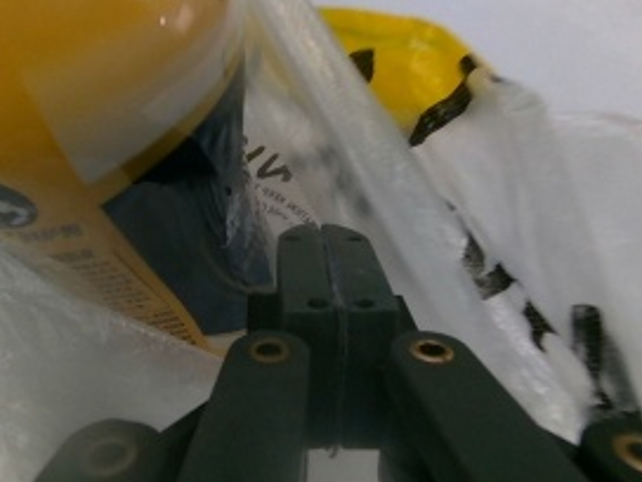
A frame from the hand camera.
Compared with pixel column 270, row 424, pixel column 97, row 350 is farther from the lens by 11.1 centimetres.
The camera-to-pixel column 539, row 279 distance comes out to 17.7 centimetres.
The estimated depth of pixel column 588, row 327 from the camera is 17.1 centimetres.
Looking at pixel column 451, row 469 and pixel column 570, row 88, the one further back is pixel column 570, row 88.
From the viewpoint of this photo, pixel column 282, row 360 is 6.7 centimetres away.
